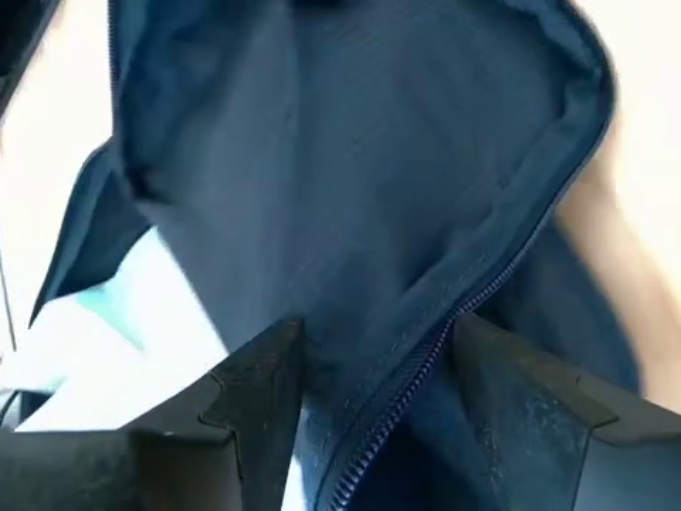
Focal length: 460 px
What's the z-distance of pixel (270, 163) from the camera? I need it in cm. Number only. 20.4
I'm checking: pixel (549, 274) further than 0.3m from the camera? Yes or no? no
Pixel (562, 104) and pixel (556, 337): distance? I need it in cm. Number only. 8.3
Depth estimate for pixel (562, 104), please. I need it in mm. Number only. 165
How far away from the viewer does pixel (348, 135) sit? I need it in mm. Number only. 185
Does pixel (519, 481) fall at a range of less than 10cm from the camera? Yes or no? yes
